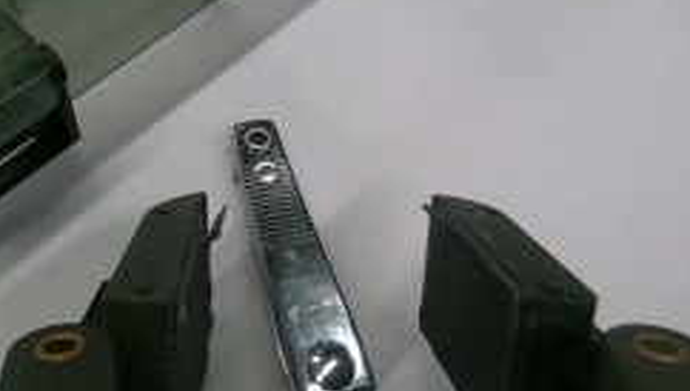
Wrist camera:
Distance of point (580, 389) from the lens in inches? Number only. 3
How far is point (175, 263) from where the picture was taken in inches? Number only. 3
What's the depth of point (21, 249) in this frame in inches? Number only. 4
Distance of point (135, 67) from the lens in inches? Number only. 5
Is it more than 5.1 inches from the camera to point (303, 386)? No
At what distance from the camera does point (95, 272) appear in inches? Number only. 4
